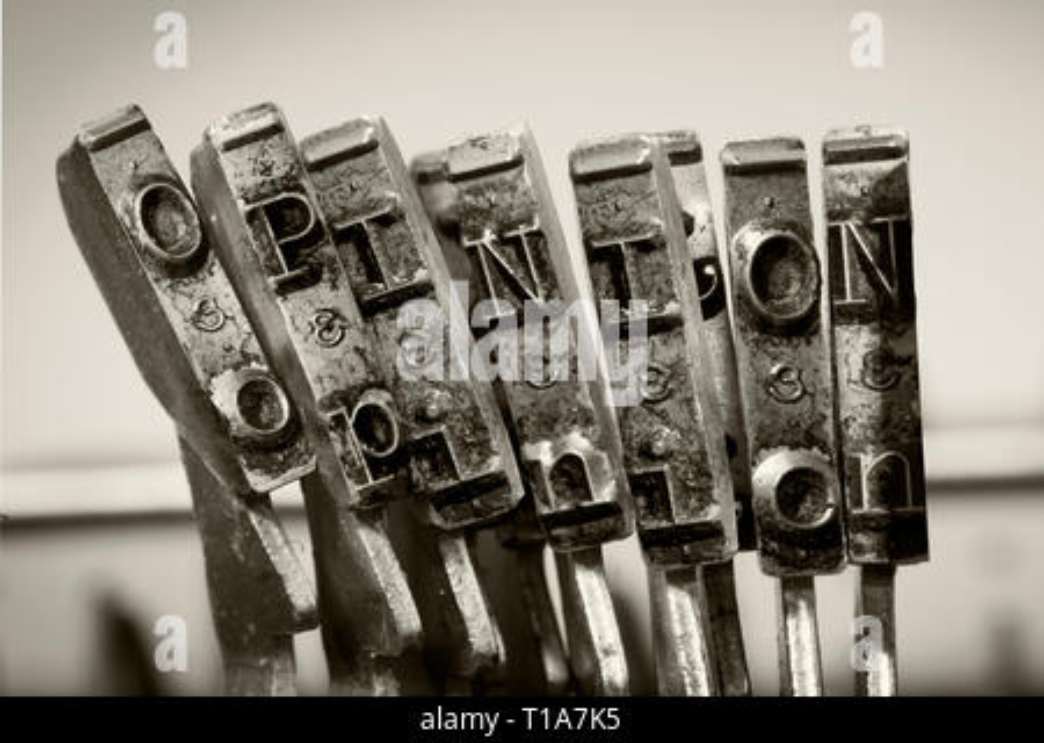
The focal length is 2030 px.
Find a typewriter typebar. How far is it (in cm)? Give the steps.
Pixel: (198, 386)
Endpoints: (110, 117), (291, 688)
Apparent size = sqrt((291 - 110)^2 + (688 - 117)^2) = 599 px
Physical size: about 2.6 cm
Depth = focal length * physical size / apparent size = 2030 * 2.6 / 599 = 8.8 cm
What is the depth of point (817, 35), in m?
0.103
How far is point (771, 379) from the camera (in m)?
0.087
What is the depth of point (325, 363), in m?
0.087
